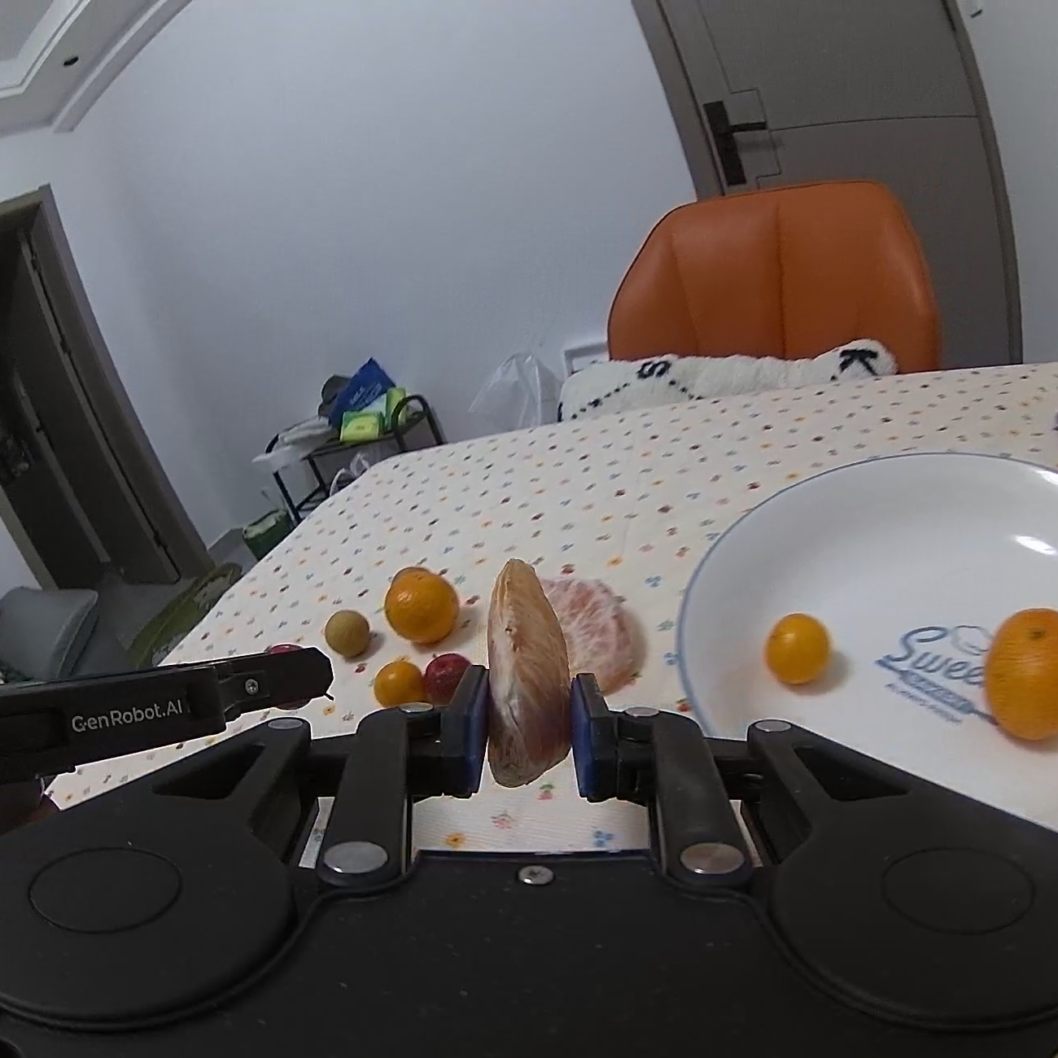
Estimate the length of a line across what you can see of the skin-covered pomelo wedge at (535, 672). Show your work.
Physical size ≈ 1.8 cm
Edges: (488, 673), (570, 672)
Size in the image = √((570 - 488)² + (673 - 672)²) = 82 px
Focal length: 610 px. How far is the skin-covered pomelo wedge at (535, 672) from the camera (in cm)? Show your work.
Distance = focal length × physical size / size in the image = 610 × 1.8 / 82 = 13.4 cm
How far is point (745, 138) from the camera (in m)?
1.261
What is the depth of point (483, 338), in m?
1.825
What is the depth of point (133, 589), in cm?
283.0
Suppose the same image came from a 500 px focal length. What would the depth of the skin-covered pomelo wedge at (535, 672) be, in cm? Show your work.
Distance = focal length × physical size / size in the image = 500 × 1.8 / 82 = 11.0 cm
